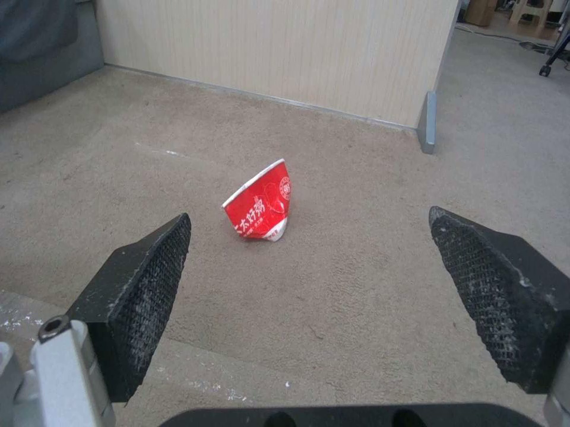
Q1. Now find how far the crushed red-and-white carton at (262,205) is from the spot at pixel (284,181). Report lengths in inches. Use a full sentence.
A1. Going straight from the spot at pixel (284,181) to the crushed red-and-white carton at (262,205) covers 2.5 inches.

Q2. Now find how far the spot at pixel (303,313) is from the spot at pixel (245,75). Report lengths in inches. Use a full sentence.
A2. Going straight from the spot at pixel (245,75) to the spot at pixel (303,313) covers 31.4 inches.

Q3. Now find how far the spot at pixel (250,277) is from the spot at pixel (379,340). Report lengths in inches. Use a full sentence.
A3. Going straight from the spot at pixel (379,340) to the spot at pixel (250,277) covers 8.9 inches.

